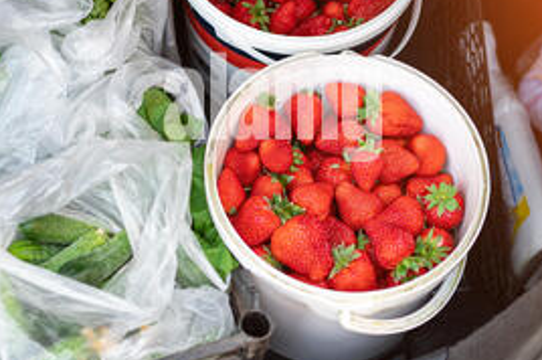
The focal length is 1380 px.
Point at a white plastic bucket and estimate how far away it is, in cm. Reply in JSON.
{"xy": [354, 312], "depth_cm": 119.6}
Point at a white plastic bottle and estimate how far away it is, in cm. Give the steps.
Position in the image: (522, 172)
Opposite edges: (488, 23), (536, 263)
Size in the image = sqrt((536 - 488)**2 + (263 - 23)**2) = 245 px
Actual size ~ 23.6 cm
Distance = focal length * actual size / size in the image = 1380 * 23.6 / 245 = 132.9 cm
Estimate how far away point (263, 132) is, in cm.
128.1
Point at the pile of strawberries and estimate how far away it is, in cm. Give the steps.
Position in the image: (340, 189)
Opposite edges: (227, 152), (458, 225)
Size in the image = sqrt((458 - 227)**2 + (225 - 152)**2) = 242 px
Actual size ~ 22.1 cm
Distance = focal length * actual size / size in the image = 1380 * 22.1 / 242 = 126.0 cm
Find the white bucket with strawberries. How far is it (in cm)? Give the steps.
Position in the image: (346, 199)
Opposite edges: (326, 57), (371, 356)
Size in the image = sqrt((371 - 326)**2 + (356 - 57)**2) = 302 px
Actual size ~ 27.7 cm
Distance = focal length * actual size / size in the image = 1380 * 27.7 / 302 = 126.6 cm
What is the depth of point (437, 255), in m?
1.220
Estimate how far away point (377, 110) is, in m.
1.288
